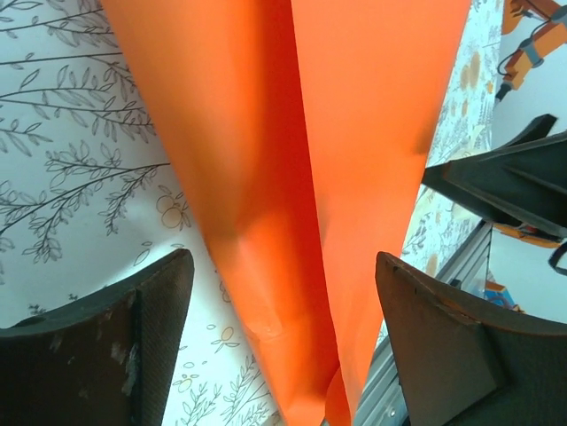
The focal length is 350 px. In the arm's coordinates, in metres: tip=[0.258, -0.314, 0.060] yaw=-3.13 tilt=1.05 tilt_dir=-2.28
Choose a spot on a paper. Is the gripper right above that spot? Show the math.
Paper: pixel (354, 133)
Spot straight below the gripper: (253, 250)
Error right in the image: about 0.065 m
Error up in the image: about 0.055 m
Image right, in the arm's axes = (cos(yaw), sin(yaw)) = (cos(-3.13), sin(-3.13)) = (-1.000, -0.012)
Image up, in the arm's axes = (-sin(yaw), cos(yaw)) = (0.012, -1.000)
Move = error right * image right + error up * image up = 0.065 * (-1.000, -0.012) + 0.055 * (0.012, -1.000) = (-0.064, -0.056) m
New position = tip + move = (0.258, -0.314) + (-0.064, -0.056) = (0.194, -0.370) m
Distance to move = sqrt((-0.064)^2 + (-0.056)^2) = 0.085 m
Lined up (within 0.02 m)? 0.085 >= 0.02, so no
